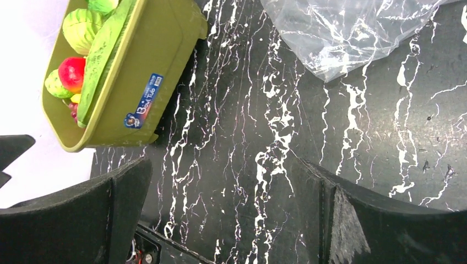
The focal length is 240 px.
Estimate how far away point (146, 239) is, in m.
0.535
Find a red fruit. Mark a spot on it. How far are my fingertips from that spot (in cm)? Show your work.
Where the fingertips would meet: pixel (220, 162), depth: about 14.9 cm
Red fruit: pixel (72, 66), depth: about 45.6 cm
Forward = object depth - fingertip depth = 45.6 - 14.9 = 30.7 cm
Right of the fingertips: about -30.3 cm
Down from the fingertips: about -14.9 cm
Total distance = sqrt(forward^2 + right^2 + down^2) = sqrt(30.7^2 + (-30.3)^2 + (-14.9)^2) = 45.6 cm
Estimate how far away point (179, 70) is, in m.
0.483
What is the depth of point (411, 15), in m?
0.298
